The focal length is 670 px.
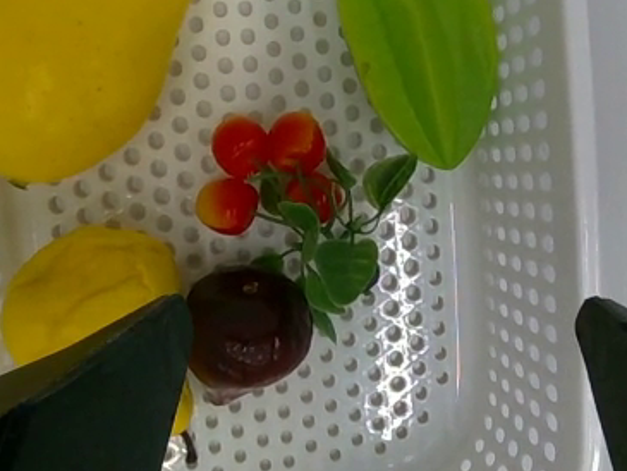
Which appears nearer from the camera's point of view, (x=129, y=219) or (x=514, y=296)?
(x=514, y=296)

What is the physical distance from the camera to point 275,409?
307mm

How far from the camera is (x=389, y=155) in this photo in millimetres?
300

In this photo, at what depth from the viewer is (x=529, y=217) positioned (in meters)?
0.255

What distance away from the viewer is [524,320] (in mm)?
265

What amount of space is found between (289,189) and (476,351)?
11.6 cm

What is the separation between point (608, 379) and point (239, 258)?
0.645 feet

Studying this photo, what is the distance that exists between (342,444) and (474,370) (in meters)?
0.070

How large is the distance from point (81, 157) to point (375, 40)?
0.116 m

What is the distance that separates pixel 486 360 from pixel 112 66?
19.7 centimetres

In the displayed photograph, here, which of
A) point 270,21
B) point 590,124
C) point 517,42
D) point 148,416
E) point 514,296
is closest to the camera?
point 148,416

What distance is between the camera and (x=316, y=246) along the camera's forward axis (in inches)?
10.04

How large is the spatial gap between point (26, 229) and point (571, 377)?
0.227 m

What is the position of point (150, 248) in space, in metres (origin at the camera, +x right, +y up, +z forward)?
(-0.062, -0.005, 0.267)

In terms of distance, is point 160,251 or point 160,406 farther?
point 160,251

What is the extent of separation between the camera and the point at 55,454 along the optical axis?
0.095 m

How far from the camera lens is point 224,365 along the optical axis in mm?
260

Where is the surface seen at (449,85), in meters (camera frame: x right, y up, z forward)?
(0.052, 0.058, 0.252)

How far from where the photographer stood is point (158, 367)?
0.439 feet

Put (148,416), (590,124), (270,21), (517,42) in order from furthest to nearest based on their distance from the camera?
(270,21), (517,42), (590,124), (148,416)

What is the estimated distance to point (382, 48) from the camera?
250 mm

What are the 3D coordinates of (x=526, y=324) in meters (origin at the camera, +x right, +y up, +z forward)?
(0.086, -0.036, 0.264)

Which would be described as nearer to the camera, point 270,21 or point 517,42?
point 517,42
